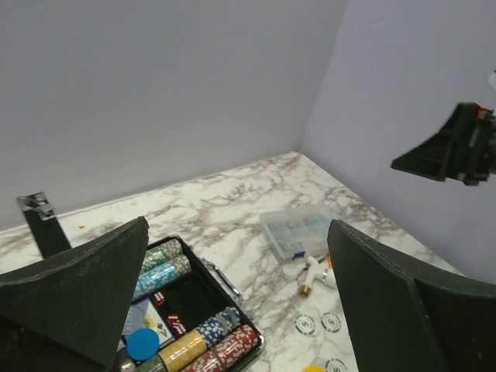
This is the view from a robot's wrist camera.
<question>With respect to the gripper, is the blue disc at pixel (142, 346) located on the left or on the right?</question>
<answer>left</answer>
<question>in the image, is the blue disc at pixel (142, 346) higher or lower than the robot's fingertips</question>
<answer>lower</answer>
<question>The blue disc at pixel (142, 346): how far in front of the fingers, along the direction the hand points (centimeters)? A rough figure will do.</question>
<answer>about 3 cm</answer>
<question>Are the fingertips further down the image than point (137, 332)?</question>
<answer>no</answer>
